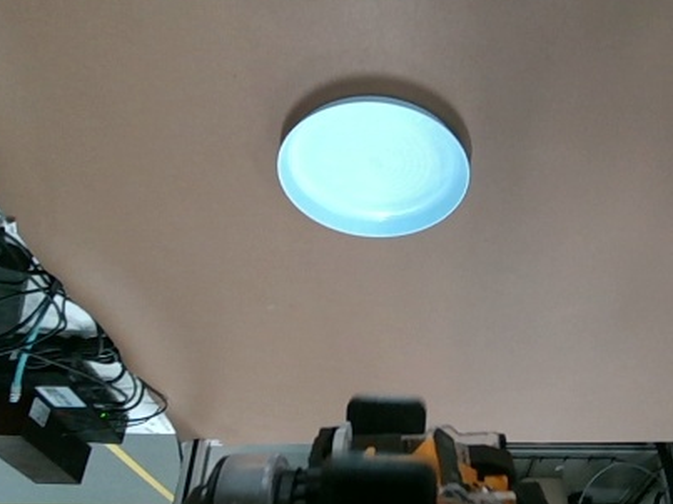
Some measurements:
Measured in 3D, the distance from the surface at (231, 112) to the surface at (585, 287) is 46.8 cm.
The distance between the lens and the surface at (316, 84) is 57.3 cm.
The distance between the lens and the surface at (435, 408) is 108.4 cm.
In camera coordinates, the surface at (236, 44) has a depth of 54.9 cm.
Of the surface at (553, 394) and the surface at (253, 489), the shallower in depth is the surface at (253, 489).
Checking the surface at (585, 287) against the surface at (231, 112), the farther from the camera turns out to be the surface at (585, 287).
